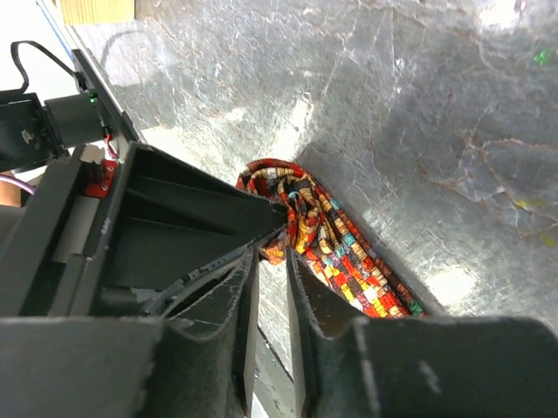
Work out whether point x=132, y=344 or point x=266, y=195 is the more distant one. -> Probably point x=266, y=195.
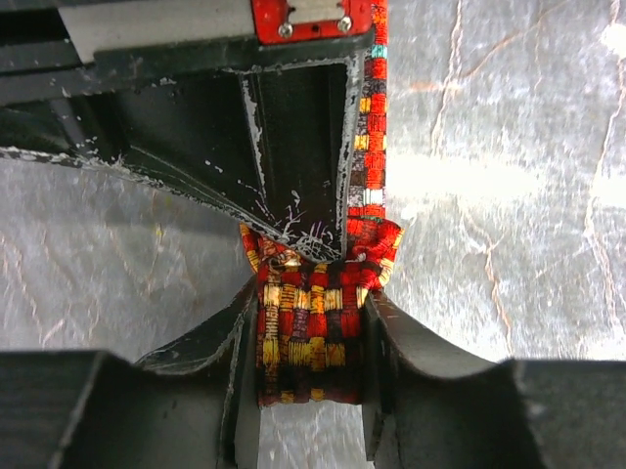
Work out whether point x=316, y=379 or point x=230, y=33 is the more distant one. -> Probably point x=316, y=379.
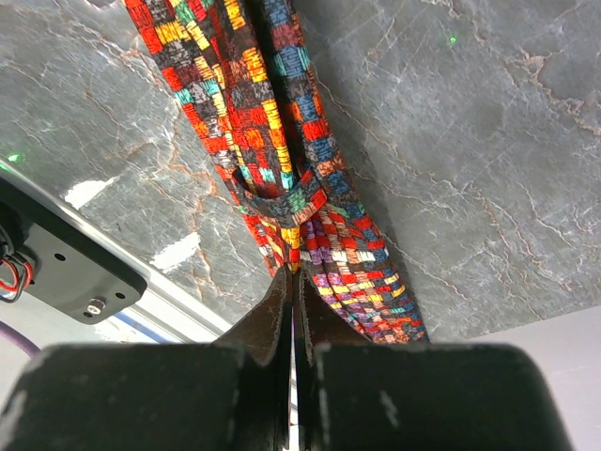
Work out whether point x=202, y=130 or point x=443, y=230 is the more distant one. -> Probably point x=443, y=230.
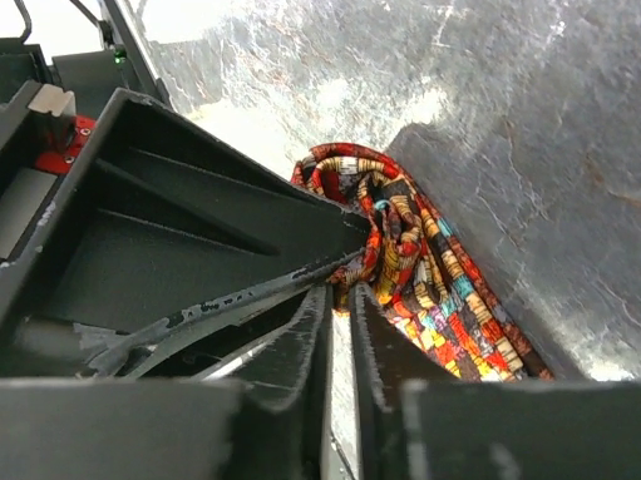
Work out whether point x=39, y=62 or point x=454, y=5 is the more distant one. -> Probably point x=39, y=62.
